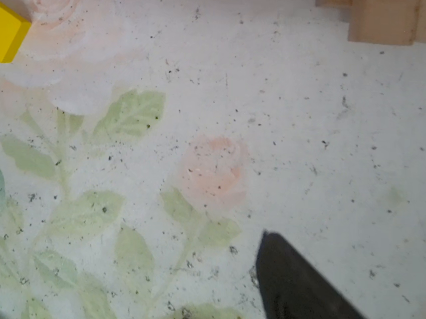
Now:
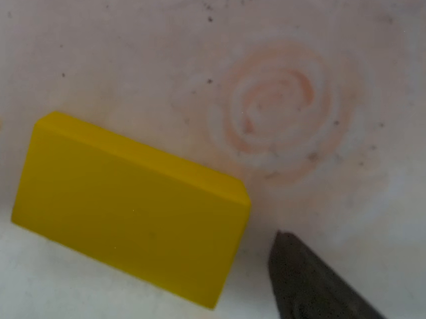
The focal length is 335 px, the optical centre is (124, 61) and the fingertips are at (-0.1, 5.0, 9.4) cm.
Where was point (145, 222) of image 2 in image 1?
out of view
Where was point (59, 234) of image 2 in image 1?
out of view
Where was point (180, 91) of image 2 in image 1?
out of view
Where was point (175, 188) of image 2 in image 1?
out of view
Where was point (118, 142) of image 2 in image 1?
out of view
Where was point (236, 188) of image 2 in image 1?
[23, 19]
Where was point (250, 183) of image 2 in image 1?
[34, 25]
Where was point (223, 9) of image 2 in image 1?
out of view
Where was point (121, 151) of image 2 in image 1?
out of view
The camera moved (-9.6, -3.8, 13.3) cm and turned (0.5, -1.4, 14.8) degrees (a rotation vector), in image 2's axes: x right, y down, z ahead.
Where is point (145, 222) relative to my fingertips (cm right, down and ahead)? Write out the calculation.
Same point in image 1: out of view, so can't triangulate
Estimated depth ≈ 8.9 cm
Right of the camera ≈ 0.6 cm
Down from the camera ≈ 4.0 cm
Offset = (right, down, depth) - fingertips = (0.6, 4.0, 8.9) - (-0.1, 5.0, 9.4) = (0.7, -1.0, -0.5) cm
Between the fingers? maybe
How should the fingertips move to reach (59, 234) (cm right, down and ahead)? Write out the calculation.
Same point in image 1: out of view, so can't triangulate
Estimated depth ≈ 9.4 cm
Right of the camera ≈ -1.8 cm
Down from the camera ≈ 4.5 cm
Offset = (right, down, depth) - fingertips = (-1.8, 4.5, 9.4) - (-0.1, 5.0, 9.4) = (-1.7, -0.5, 0.0) cm
Between the fingers? yes
